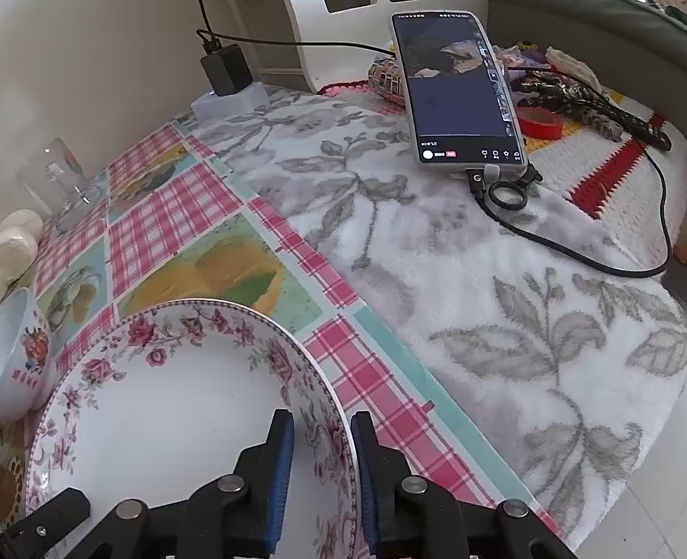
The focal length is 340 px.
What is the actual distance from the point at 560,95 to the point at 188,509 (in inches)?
16.93

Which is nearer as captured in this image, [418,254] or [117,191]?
[418,254]

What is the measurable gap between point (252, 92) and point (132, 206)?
0.219 m

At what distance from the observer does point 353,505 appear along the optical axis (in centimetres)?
8.2

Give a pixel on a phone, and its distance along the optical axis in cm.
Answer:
(458, 94), 20.4 cm

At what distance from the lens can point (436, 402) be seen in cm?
12.5

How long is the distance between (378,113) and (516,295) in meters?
0.242

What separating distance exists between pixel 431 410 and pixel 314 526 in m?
0.064

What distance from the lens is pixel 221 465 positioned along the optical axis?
0.393ft

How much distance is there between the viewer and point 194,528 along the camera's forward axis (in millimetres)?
51

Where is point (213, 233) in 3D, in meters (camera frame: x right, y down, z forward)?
(-0.092, -0.035, 0.227)

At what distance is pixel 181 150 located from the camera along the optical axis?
14.28 inches

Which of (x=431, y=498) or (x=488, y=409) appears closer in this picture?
(x=431, y=498)

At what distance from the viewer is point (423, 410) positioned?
12.4 cm

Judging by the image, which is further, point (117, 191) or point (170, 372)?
point (117, 191)

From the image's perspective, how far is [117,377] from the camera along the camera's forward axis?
14.7cm

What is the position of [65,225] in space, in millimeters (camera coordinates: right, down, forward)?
(-376, -94, 345)

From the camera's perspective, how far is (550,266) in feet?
0.512
